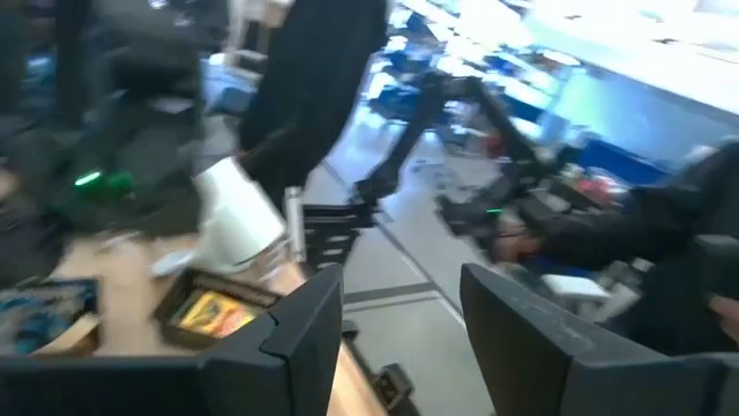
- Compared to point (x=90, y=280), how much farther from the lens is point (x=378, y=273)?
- 1906 millimeters
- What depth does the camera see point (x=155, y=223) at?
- 311 millimeters
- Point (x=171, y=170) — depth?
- 283 millimeters
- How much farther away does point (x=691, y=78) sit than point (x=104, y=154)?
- 3152 millimeters
